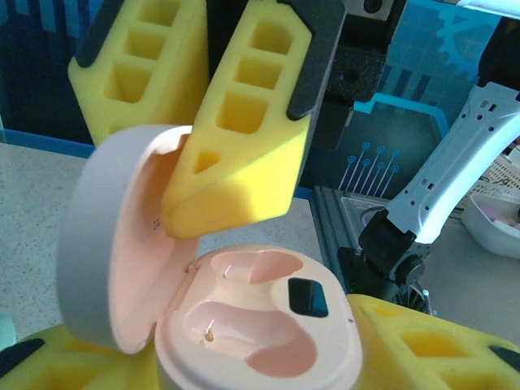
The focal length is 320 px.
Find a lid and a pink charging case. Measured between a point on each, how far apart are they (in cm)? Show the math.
Lid: at (128, 262), depth ≈ 5.5 cm
Pink charging case: at (223, 325), depth ≈ 6.8 cm
Offset across the image ≈ 2.2 cm
Depth offset = 6.8 - 5.5 = 1.3 cm
Total distance = sqrt(offset across the image^2 + depth offset^2) = sqrt(2.2^2 + 1.3^2) = 2.6 cm
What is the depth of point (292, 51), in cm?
7.5
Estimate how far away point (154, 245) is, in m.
0.07
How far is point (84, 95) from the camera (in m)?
0.07
